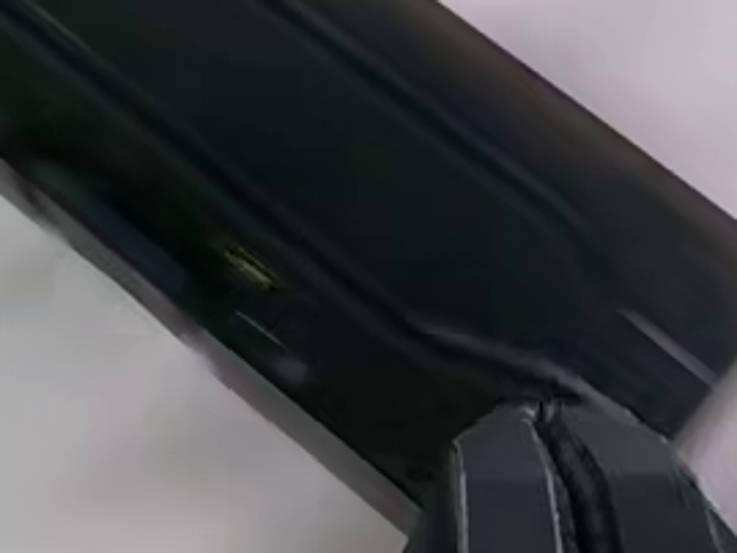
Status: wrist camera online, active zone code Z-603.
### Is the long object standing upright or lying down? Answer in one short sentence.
It looks like it is lying down on the pale surface.

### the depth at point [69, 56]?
17.8 centimeters.

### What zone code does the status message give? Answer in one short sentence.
The active zone code is Z-603.

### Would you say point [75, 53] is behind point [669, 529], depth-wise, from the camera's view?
Yes.

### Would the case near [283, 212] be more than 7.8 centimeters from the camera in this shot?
Yes.

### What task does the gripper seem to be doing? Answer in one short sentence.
It seems to be reaching for or handling a long dark object on a pale surface.

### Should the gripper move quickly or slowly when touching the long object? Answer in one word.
Slowly

